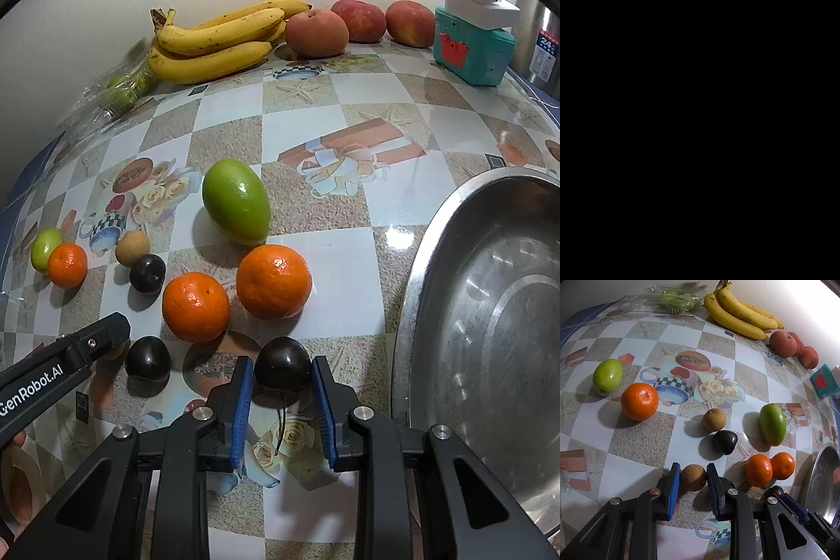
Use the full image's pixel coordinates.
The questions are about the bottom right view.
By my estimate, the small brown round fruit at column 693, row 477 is 107 millimetres from the camera.
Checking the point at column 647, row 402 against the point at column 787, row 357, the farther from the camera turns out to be the point at column 787, row 357.
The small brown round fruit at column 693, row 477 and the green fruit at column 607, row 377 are 139 millimetres apart.
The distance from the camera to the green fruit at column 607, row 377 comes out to 115 millimetres.
